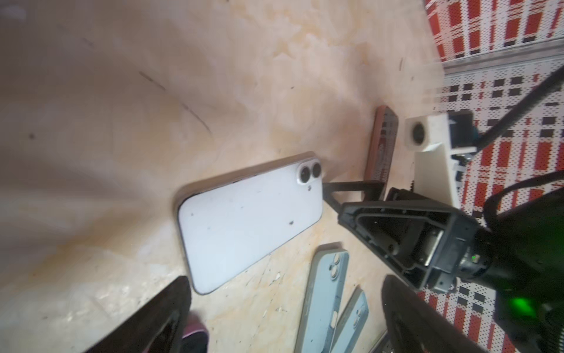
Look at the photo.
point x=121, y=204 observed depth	10.8 centimeters.
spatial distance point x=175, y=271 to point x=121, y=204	5.4 centimeters.
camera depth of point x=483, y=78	59.9 centimeters.
